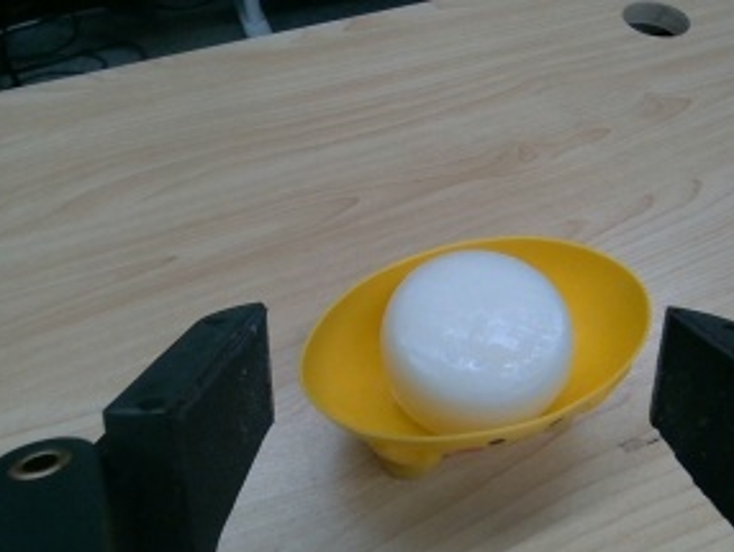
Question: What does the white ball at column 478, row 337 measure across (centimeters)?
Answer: 6.3

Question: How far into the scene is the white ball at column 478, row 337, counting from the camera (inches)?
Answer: 7.1

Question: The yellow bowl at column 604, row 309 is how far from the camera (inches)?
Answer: 8.4

